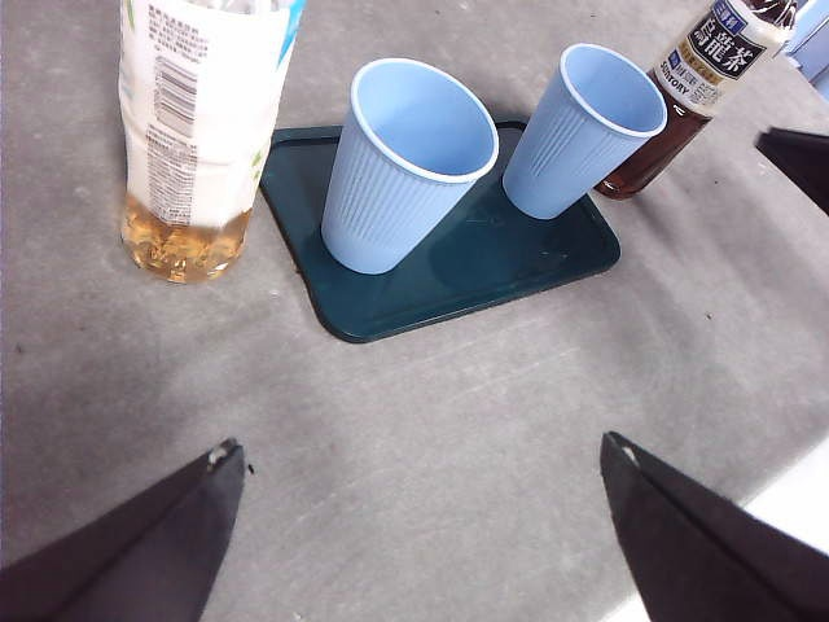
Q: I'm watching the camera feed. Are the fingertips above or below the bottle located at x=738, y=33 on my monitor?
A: below
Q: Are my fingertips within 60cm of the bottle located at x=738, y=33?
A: yes
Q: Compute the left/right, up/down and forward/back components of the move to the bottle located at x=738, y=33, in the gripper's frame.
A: right by 20.5cm, up by 10.6cm, forward by 32.0cm
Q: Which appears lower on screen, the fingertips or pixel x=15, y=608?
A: pixel x=15, y=608
